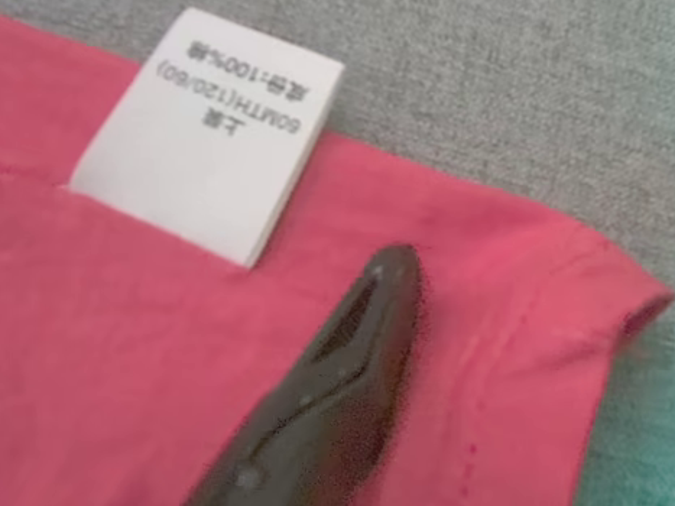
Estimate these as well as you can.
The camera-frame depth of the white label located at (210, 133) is 10.7 centimetres.
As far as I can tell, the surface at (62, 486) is 9.8 centimetres from the camera.
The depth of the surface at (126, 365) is 10.2 centimetres.
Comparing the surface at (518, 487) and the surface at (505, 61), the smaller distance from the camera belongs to the surface at (518, 487).
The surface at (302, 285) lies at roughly 10.5 centimetres from the camera.
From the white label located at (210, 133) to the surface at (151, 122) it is 0.8 centimetres.
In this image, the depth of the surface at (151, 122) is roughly 10.9 centimetres.
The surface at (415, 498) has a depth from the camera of 9.0 centimetres.
